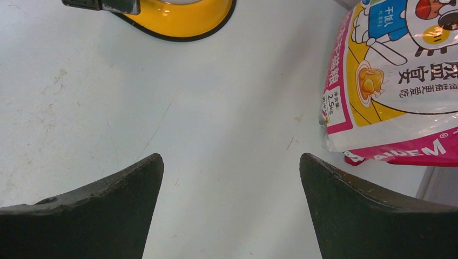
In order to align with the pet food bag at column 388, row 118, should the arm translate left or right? It's right for the pet food bag at column 388, row 118.
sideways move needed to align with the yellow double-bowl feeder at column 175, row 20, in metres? Looks like 0.088 m to the left.
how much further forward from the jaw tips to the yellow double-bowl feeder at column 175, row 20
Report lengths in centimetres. 29.1 cm along the approach axis.
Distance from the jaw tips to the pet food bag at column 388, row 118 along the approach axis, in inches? I'd say 4.1 in.
